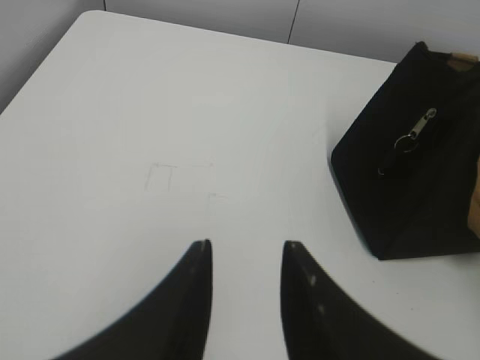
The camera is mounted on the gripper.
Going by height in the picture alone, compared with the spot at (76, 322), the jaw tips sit higher.
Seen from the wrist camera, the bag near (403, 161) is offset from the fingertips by 15.5 centimeters right.
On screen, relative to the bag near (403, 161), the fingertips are lower.
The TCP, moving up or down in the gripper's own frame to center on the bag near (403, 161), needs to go 4.7 centimeters down.
